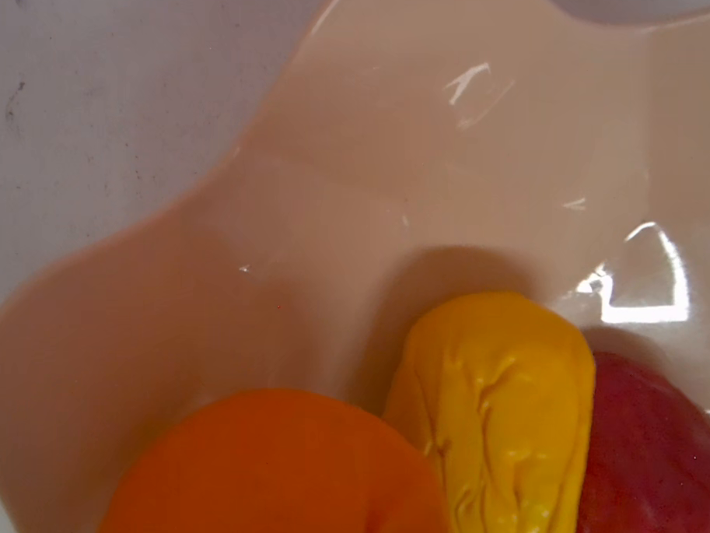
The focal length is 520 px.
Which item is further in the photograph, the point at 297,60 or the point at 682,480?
the point at 682,480

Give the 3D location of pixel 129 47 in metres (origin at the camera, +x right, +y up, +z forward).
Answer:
(-0.068, 0.062, 0.150)

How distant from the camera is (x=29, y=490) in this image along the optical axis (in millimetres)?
90

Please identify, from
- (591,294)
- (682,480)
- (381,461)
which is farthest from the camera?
(591,294)

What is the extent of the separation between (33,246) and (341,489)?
118mm

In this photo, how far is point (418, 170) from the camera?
0.13 metres

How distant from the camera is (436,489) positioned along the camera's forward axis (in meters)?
0.09

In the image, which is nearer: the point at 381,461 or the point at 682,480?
the point at 381,461

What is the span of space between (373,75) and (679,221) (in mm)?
99

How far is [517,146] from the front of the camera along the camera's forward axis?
0.458 ft

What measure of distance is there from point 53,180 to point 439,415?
12.4 cm

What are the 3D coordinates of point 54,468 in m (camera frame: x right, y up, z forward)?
(-0.060, -0.038, 0.094)

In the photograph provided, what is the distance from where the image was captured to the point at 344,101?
11.3 centimetres

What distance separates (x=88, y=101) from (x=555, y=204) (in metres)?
0.14

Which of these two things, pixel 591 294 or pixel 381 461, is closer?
pixel 381 461

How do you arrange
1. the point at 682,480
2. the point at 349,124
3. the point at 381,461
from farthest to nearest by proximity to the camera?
the point at 682,480 → the point at 349,124 → the point at 381,461

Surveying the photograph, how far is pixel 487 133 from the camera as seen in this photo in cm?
13.4

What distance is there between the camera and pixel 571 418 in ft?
0.42

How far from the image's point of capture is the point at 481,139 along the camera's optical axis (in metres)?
0.14

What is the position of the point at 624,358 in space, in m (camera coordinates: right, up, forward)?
(0.068, -0.023, 0.152)

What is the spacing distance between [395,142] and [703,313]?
0.350ft

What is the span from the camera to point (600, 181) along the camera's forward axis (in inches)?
6.01

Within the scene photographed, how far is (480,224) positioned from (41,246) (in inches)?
4.97
